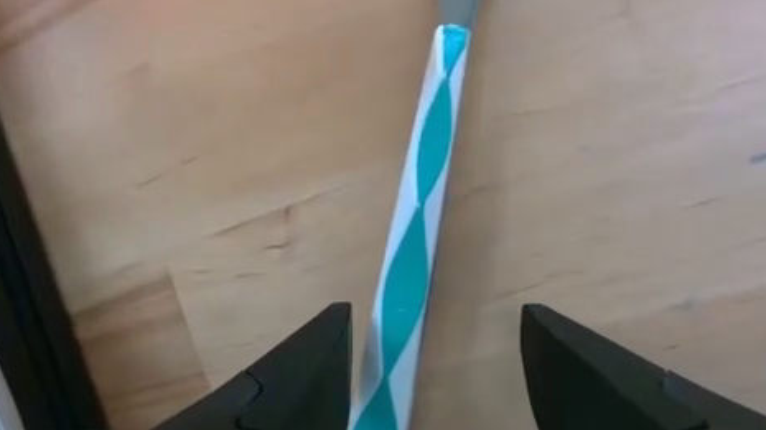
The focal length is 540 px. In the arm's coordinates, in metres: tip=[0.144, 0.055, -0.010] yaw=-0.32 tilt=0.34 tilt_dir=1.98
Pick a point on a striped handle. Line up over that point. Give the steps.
Striped handle: at (407, 261)
Going straight down, the gripper lands at: (442, 320)
Offset right in the image ≈ -0.005 m
Offset up in the image ≈ 0.013 m
Image right, in the arm's axes = (cos(yaw), sin(yaw)) = (cos(-0.32), sin(-0.32)) = (0.949, -0.315)
Image up, in the arm's axes = (-sin(yaw), cos(yaw)) = (0.315, 0.949)
Move = offset right × image right + offset up × image up = -0.005 × (0.949, -0.315) + 0.013 × (0.315, 0.949) = (-0.001, 0.014) m
Goal = tip + move = (0.144, 0.055) + (-0.001, 0.014) = (0.143, 0.069) m
Distance to move = √((-0.001)² + 0.014²) = 0.014 m
Lined up before the move (within 0.02 m)? 0.014 < 0.02, so yes
